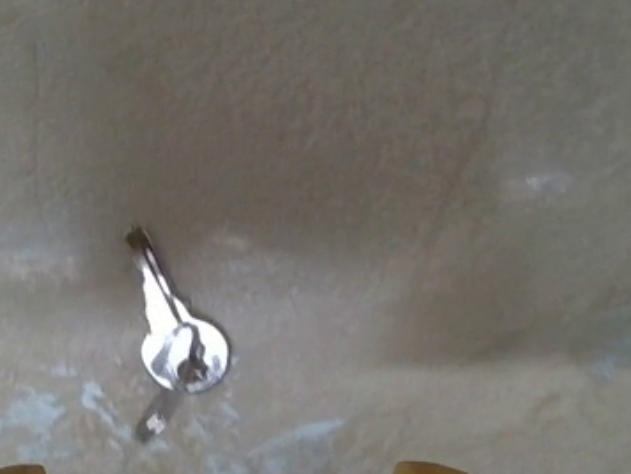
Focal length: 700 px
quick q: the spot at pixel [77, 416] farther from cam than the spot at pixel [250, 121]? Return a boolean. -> true
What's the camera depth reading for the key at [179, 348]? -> about 11.1 cm
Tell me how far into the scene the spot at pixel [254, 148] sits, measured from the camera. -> about 9.6 cm
